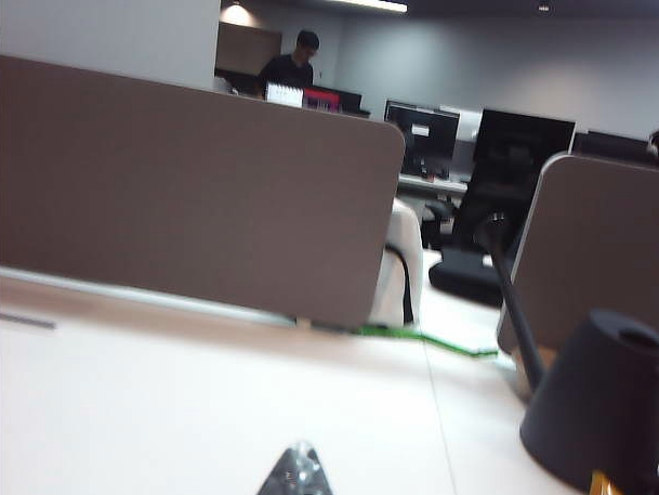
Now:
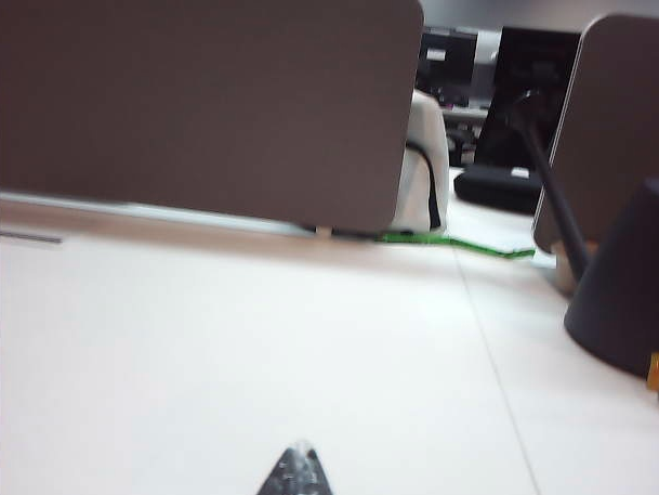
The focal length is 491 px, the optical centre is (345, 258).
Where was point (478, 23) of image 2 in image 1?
[461, 102]
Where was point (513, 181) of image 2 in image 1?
[483, 275]
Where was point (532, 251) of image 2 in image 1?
[496, 352]
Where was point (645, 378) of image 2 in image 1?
[587, 494]
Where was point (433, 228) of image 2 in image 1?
[406, 322]
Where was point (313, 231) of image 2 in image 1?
[293, 321]
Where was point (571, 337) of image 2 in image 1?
[525, 448]
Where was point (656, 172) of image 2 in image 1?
[606, 291]
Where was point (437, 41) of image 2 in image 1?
[422, 118]
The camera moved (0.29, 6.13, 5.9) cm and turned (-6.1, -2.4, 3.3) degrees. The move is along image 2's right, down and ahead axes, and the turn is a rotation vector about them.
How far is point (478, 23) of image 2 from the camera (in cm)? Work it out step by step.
In image 1: (461, 102)
Lens distortion: small
Corrected for the turn = (461, 102) rotated by (6.1, 2.4, -3.3) degrees = (477, 33)
Parallax in y = 33 - 23 = 10 px
Pixels from centre = 33 - 258 = -225 px
Depth = (focal length * move down - pixels from centre * move ahead) / parallax = (491 * 6.13 - (-225) * 5.9) / 10 = (3009.83 - (-1327.5)) / 10 = 4337.33 / 10 = 433.7 cm
